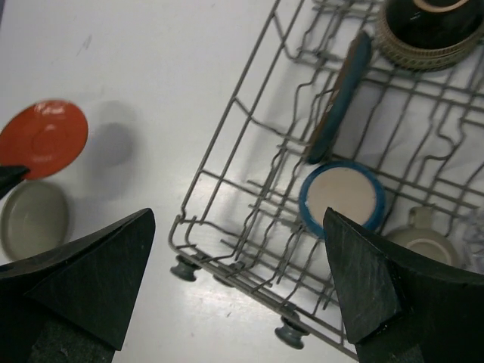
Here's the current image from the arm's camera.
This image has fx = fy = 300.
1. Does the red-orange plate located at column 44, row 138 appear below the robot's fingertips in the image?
No.
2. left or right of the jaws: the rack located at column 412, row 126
From what I can see, right.
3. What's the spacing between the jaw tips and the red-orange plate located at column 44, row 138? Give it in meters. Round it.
Estimated at 0.38 m.
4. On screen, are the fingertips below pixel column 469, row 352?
No.
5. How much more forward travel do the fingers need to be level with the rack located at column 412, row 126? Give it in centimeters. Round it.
18 cm from the fingertips.
